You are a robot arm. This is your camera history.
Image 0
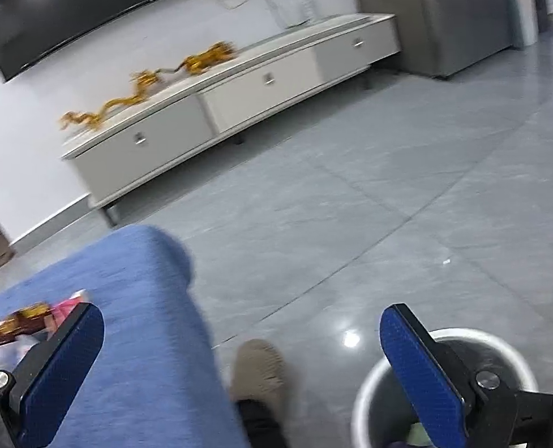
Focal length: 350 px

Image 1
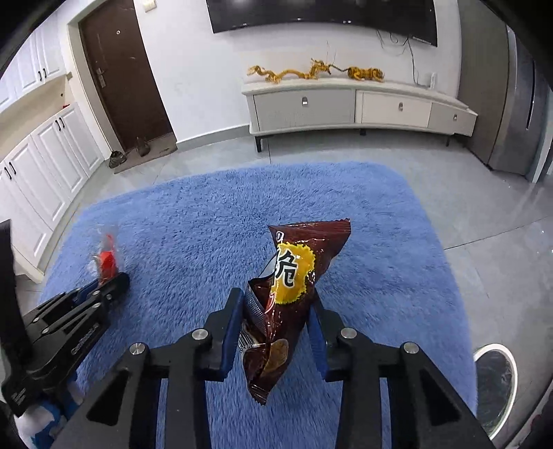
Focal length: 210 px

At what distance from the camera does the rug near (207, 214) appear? 0.22 metres
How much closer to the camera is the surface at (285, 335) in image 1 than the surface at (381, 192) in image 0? 1.03 metres
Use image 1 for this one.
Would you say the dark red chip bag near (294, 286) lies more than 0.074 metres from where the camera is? Yes
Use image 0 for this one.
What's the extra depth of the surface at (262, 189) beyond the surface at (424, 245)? 0.43 metres
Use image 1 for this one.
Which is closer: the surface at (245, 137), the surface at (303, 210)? The surface at (303, 210)
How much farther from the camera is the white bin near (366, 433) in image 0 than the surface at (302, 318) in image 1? 0.27 metres
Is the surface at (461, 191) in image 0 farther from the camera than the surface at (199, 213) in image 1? Yes
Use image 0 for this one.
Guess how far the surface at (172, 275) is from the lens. 0.43 metres
